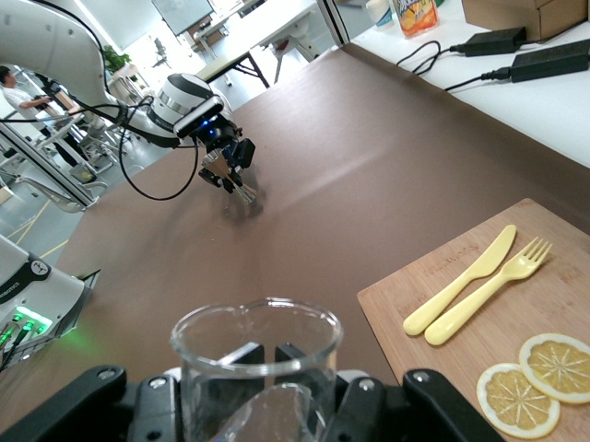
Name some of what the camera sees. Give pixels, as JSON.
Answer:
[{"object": "beaker", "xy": [251, 364]}]

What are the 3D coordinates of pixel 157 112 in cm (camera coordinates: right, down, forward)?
(-30.4, -23.9, 77.0)

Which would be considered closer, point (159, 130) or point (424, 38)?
point (159, 130)

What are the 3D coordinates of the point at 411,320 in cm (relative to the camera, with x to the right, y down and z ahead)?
(12.1, 10.4, 37.7)

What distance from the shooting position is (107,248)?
1006 millimetres

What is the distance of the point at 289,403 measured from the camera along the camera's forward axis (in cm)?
10.9

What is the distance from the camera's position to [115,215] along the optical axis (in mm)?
1170

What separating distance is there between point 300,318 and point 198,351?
48 mm

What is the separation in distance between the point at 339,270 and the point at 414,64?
0.61 metres

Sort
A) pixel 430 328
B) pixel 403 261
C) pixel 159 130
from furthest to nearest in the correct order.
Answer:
pixel 159 130 → pixel 403 261 → pixel 430 328

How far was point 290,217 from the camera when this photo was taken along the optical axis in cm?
66.7

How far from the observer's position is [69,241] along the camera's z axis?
1.23 m

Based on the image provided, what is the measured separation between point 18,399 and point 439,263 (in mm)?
815

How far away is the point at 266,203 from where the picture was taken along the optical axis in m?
0.75

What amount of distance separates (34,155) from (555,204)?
152.4cm

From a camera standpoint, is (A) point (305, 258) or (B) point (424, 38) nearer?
(A) point (305, 258)

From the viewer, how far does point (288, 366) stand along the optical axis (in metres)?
0.12

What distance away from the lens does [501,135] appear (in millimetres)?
540
